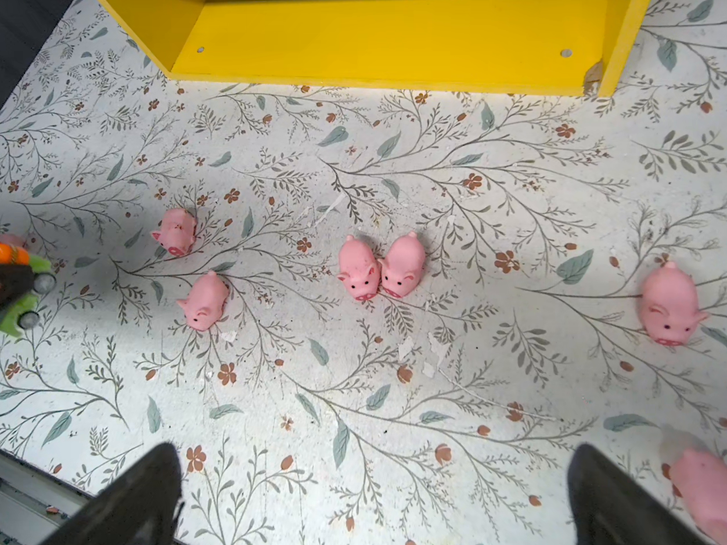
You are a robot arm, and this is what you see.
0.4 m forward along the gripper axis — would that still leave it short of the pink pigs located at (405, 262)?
No.
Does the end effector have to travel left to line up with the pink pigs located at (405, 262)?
No.
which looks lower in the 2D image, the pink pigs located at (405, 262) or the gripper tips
The gripper tips.
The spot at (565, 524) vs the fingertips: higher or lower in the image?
Lower.
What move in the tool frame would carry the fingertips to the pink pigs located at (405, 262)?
Right: 0.027 m, down: 0.065 m, forward: 0.207 m.
